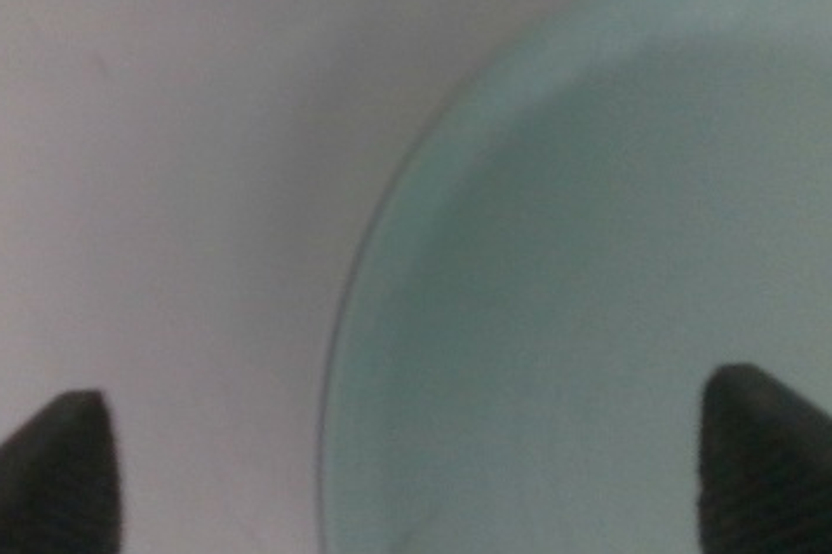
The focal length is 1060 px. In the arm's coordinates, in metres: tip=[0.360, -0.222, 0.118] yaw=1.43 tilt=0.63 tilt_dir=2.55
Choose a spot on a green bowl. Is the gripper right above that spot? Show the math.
Green bowl: pixel (767, 170)
Where the gripper would land: (275, 429)
Gap right in the picture ≈ 0.108 m
Gap up in the picture ≈ 0.050 m
Picture right, in the arm's axes = (cos(yaw), sin(yaw)) = (cos(1.43), sin(1.43)) = (0.140, 0.990)
Picture up, in the arm's axes = (-sin(yaw), cos(yaw)) = (-0.990, 0.140)
Move = gap right × picture right + gap up × picture up = 0.108 × (0.140, 0.990) + 0.050 × (-0.990, 0.140) = (-0.034, 0.114) m
Target = tip + move = (0.360, -0.222) + (-0.034, 0.114) = (0.326, -0.108) m
Length of the move = √((-0.034)² + 0.114²) = 0.119 m
Lined up (within 0.02 m)? 0.119 ≥ 0.02, so no
